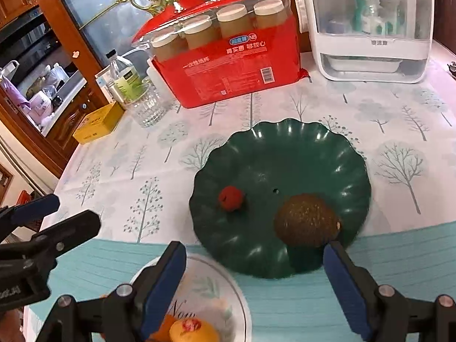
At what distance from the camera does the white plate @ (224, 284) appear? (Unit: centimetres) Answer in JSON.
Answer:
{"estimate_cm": 25.9}
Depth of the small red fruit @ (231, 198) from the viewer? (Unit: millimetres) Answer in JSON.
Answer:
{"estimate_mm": 290}
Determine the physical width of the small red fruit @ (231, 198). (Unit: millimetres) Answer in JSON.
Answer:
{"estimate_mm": 34}
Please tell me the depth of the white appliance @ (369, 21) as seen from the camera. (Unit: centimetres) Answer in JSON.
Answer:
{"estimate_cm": 29.4}
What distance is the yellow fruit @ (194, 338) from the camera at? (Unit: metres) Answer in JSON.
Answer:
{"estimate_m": 0.184}
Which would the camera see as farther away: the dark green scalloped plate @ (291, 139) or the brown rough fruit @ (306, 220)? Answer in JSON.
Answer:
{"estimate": "dark green scalloped plate"}
